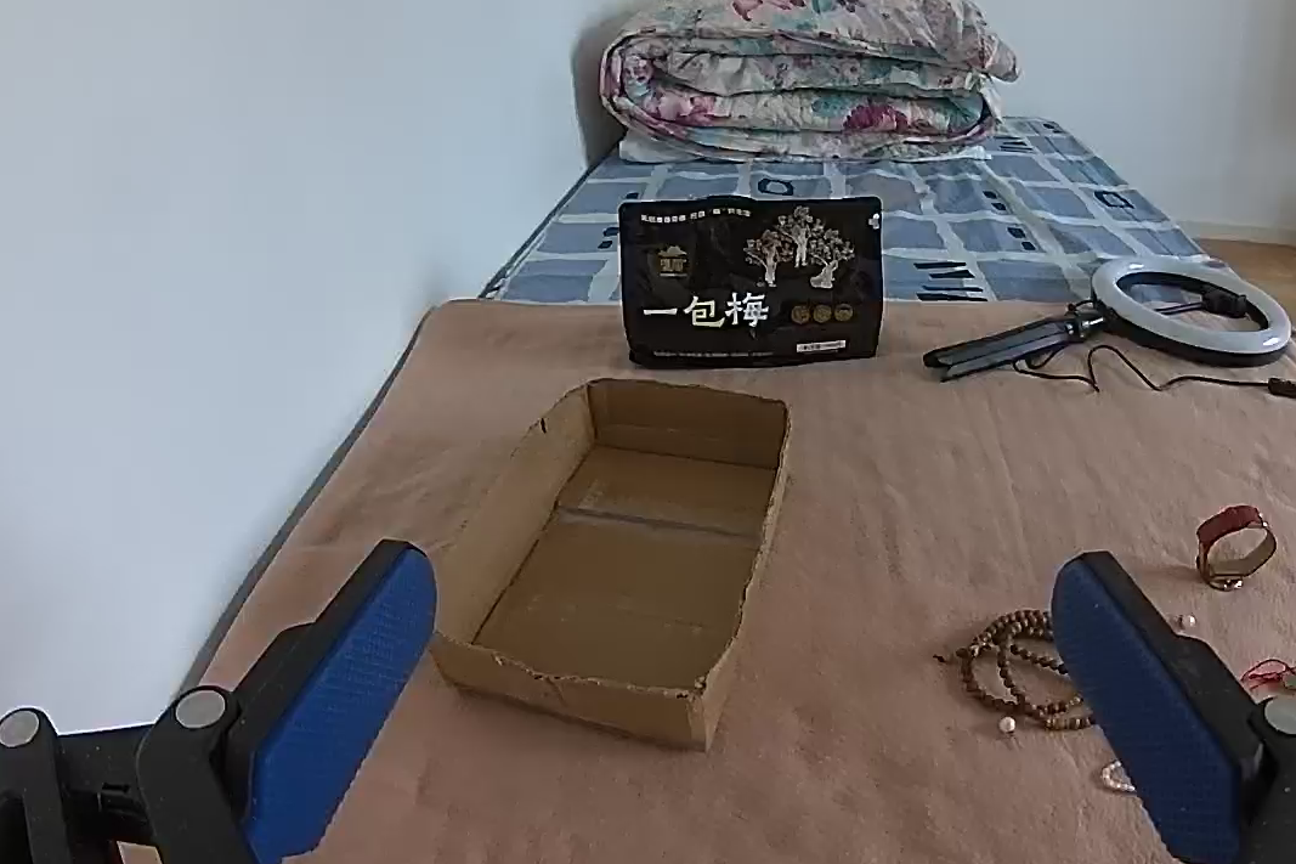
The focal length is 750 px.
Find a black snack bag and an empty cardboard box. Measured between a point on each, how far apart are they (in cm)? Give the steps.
Black snack bag: at (753, 291), depth ≈ 66.2 cm
Empty cardboard box: at (626, 546), depth ≈ 48.0 cm
Difference in the image plane ≈ 20.0 cm
Depth difference = 66.2 - 48.0 = 18.2 cm
Straight-line distance = sqrt(difference in the image plane^2 + depth difference^2) = sqrt(20.0^2 + 18.2^2) = 27.0 cm
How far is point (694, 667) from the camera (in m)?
0.389
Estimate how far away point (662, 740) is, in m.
0.347
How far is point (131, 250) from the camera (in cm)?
34.7
